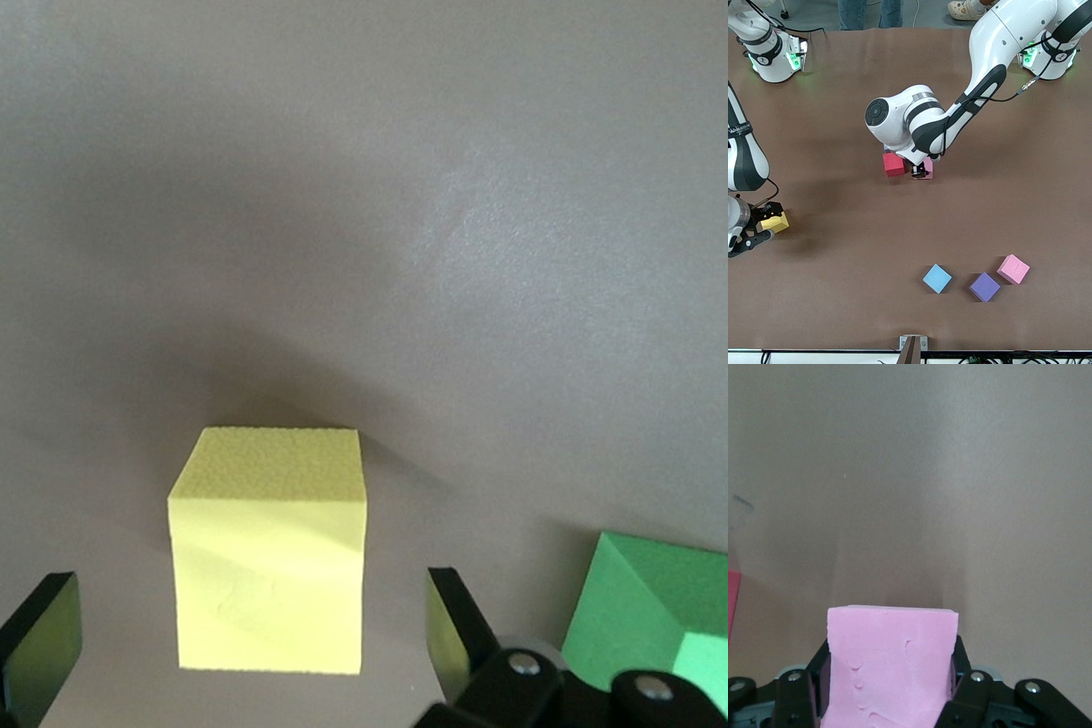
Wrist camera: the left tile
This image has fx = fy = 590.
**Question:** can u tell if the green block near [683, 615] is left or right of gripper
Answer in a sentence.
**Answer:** Compared with the jaws, the green block near [683, 615] is off to the right.

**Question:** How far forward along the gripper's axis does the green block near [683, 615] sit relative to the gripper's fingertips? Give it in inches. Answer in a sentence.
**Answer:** In the gripper's forward direction, the gap from the tips to the green block near [683, 615] measures 0.9 in.

